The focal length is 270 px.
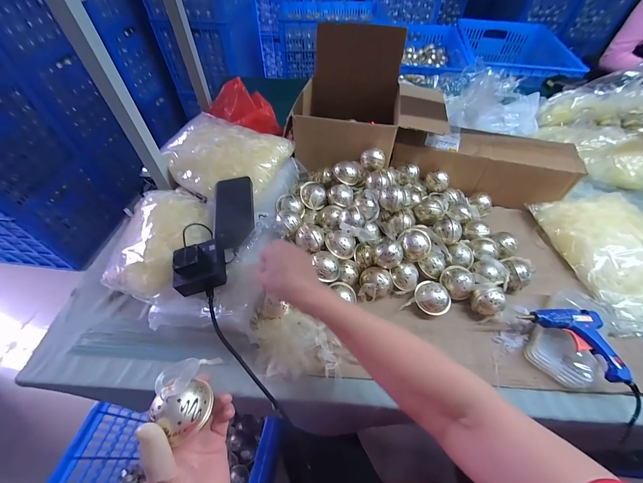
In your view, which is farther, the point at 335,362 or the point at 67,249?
the point at 67,249

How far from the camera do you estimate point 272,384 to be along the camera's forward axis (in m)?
0.419

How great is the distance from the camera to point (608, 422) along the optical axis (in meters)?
0.418

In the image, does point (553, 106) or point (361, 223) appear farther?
point (553, 106)

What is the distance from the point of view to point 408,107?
0.666 meters

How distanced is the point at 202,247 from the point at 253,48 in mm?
2356

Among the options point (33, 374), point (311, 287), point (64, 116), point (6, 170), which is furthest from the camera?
point (64, 116)

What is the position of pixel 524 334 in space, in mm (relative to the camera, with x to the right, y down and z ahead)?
(357, 164, 479)

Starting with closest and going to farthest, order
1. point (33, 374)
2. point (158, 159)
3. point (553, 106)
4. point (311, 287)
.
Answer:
point (311, 287) → point (33, 374) → point (158, 159) → point (553, 106)

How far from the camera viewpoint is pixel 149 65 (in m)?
1.910

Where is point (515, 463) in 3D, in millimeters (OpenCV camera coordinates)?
(164, 187, 229)

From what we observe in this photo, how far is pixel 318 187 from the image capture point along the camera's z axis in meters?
0.569

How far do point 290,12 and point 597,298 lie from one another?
246.0 centimetres

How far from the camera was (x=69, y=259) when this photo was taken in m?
1.497

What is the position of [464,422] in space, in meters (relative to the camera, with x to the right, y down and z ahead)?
(0.136, 0.172, 0.259)

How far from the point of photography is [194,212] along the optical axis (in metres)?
0.537

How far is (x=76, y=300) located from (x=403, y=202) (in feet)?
2.151

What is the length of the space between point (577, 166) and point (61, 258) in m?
2.149

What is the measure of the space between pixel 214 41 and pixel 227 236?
1.794 m

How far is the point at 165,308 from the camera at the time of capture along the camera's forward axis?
1.416 ft

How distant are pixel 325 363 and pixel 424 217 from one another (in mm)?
363

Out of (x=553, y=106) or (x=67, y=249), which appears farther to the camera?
(x=67, y=249)

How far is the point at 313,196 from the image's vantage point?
57.1 centimetres
